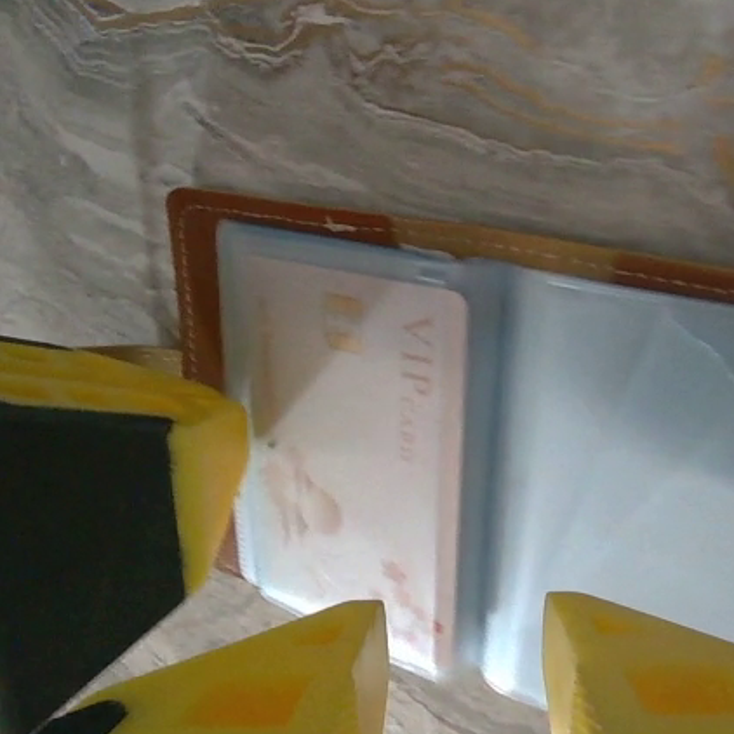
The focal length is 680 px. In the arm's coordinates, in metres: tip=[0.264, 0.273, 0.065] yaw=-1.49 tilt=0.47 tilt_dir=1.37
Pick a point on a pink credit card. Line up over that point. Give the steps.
Pink credit card: at (364, 458)
Spot straight below the gripper: (570, 482)
Offset right in the image ~ -0.042 m
Offset up in the image ~ 0.001 m
Image right, in the arm's axes = (cos(yaw), sin(yaw)) = (cos(-1.49), sin(-1.49)) = (0.081, -0.997)
Image up, in the arm's axes = (-sin(yaw), cos(yaw)) = (0.997, 0.081)
Move = offset right * image right + offset up * image up = -0.042 * (0.081, -0.997) + 0.001 * (0.997, 0.081) = (-0.002, 0.042) m
Goal = tip + move = (0.264, 0.273) + (-0.002, 0.042) = (0.262, 0.315) m
Distance to move = sqrt((-0.002)**2 + 0.042**2) = 0.042 m
Already lined up (within 0.02 m)? 0.042 >= 0.02, so no
